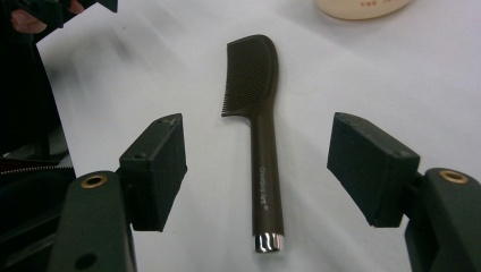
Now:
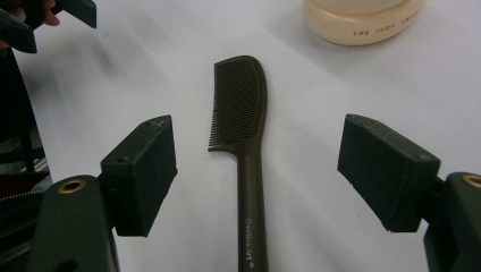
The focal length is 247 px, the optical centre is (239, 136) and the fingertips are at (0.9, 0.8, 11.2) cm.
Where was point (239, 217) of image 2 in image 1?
[253, 173]
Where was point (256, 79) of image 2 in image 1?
[268, 53]
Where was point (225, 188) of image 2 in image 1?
[238, 149]
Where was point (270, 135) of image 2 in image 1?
[282, 101]
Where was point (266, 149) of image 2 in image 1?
[277, 113]
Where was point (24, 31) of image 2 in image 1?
[53, 4]
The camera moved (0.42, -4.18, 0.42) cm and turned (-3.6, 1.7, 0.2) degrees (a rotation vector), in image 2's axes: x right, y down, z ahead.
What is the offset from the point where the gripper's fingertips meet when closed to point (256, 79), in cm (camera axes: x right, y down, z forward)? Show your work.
In image 1: (268, 53)
Lens distortion: small
Corrected for the turn = (268, 53) rotated by (3.6, -1.7, -0.2) degrees = (261, 36)
Shift in y = 36 − 79 = -43 px
Pixels from centre = 36 − 136 = -100 px
Depth = (focal length × move down − pixels from centre × move ahead) ÷ shift = (247 × (-4.18) − (-100) × 0.42) ÷ (-43) = (-1032.46 − (-42)) ÷ (-43) = -990.46 ÷ (-43) = 23.0 cm
Right of the camera = (x − centre x) × depth ÷ focal length = (256 − 239) × 23.0 ÷ 247 = 1.6 cm
Down from the camera = (y − centre y) × depth ÷ focal length = (79 − 136) × 23.0 ÷ 247 = -5.3 cm
From the fingertips = (right, down, depth) − fingertips = (1.6, -5.3, 23.0) − (0.9, 0.8, 11.2) = (0.7, -6.1, 11.8) cm
Between the fingers? no
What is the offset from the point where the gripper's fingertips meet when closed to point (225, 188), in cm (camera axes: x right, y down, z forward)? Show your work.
In image 1: (238, 149)
Lens distortion: small
Corrected for the turn = (238, 149) rotated by (3.6, -1.7, -0.2) degrees = (231, 133)
Shift in y = 133 − 188 = -55 px
Pixels from centre = 133 − 136 = -3 px
Depth = (focal length × move down − pixels from centre × move ahead) ÷ shift = (247 × (-4.18) − (-3) × 0.42) ÷ (-55) = (-1032.46 − (-1.26)) ÷ (-55) = -1031.2 ÷ (-55) = 18.7 cm
Right of the camera = (x − centre x) × depth ÷ focal length = (225 − 239) × 18.7 ÷ 247 = -1.1 cm
Down from the camera = (y − centre y) × depth ÷ focal length = (188 − 136) × 18.7 ÷ 247 = 3.9 cm
From the fingertips = (right, down, depth) − fingertips = (-1.1, 3.9, 18.7) − (0.9, 0.8, 11.2) = (-2.0, 3.1, 7.5) cm
Between the fingers? no
